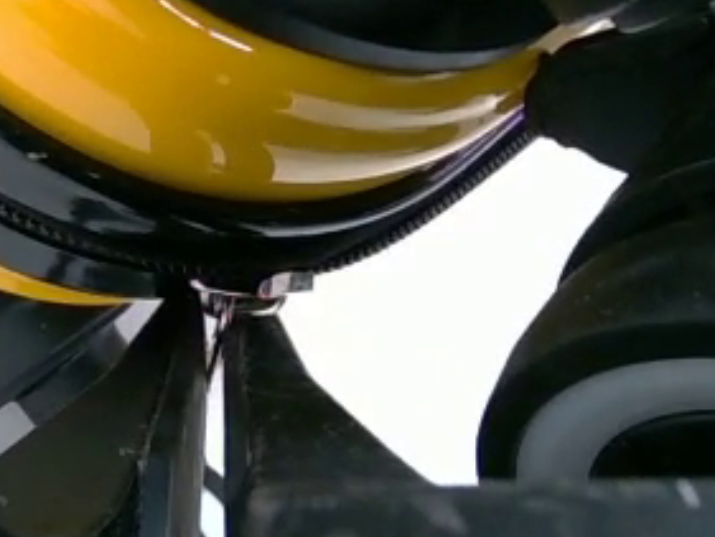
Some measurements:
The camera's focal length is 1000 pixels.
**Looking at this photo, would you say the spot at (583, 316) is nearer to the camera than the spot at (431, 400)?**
yes

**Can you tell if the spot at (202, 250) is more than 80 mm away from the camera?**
yes

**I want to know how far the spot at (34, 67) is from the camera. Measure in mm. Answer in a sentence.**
I'd say 93 mm.

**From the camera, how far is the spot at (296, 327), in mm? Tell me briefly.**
Roughly 274 mm.

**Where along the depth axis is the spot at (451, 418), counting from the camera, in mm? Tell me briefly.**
Looks like 297 mm.

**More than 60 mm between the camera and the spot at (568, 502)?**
no

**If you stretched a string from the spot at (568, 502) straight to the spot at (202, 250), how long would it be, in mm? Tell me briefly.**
Approximately 85 mm.

